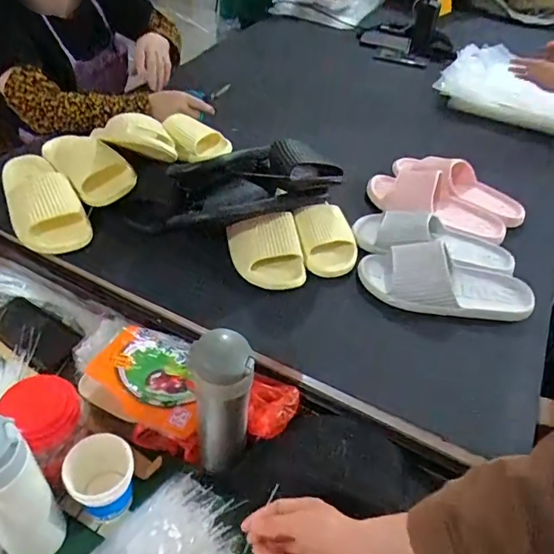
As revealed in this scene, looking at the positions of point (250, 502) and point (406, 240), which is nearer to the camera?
point (250, 502)

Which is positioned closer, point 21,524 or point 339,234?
point 21,524

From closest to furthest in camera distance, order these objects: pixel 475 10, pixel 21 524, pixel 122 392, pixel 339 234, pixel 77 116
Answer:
pixel 21 524 → pixel 122 392 → pixel 339 234 → pixel 77 116 → pixel 475 10

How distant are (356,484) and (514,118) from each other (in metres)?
1.063

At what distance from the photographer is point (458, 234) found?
884 mm

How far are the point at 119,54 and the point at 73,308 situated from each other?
78.0 centimetres

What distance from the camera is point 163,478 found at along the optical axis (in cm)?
65.7

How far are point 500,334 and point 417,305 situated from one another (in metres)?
0.130

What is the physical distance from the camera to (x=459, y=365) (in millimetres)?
727

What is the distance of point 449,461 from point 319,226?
0.399 m

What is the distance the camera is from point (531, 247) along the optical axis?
958 mm

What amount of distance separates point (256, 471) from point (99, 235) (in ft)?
1.548

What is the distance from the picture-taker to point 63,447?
1.943ft

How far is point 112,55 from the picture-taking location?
4.210 ft

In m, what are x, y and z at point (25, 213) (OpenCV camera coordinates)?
(-0.413, -0.104, 0.811)

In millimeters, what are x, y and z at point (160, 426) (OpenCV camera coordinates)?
(-149, 190, 628)

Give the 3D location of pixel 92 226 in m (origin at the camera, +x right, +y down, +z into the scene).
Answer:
(-0.313, -0.085, 0.840)

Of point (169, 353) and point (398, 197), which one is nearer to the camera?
point (169, 353)

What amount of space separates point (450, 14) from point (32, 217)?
1.666m

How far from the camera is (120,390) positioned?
2.012ft

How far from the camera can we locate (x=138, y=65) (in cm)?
106.9

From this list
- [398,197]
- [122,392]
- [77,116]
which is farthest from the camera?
[77,116]

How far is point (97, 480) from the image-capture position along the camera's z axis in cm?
59.3
